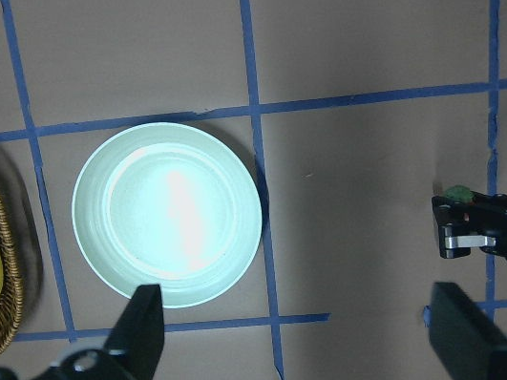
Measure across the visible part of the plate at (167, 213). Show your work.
Real span ≈ 19.3 cm
Edges: (75, 189), (258, 238)
Span in pixels = √((258 - 75)² + (238 - 189)²) = 189 px
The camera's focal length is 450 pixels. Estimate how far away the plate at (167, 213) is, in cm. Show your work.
Depth = focal length · real span / span in pixels = 450 · 19.3 / 189 = 46.0 cm
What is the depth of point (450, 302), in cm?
13.0
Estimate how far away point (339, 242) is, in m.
0.481
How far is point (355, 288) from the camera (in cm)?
49.2
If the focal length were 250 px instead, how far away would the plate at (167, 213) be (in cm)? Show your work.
Depth = focal length · real span / span in pixels = 250 · 19.3 / 189 = 25.5 cm
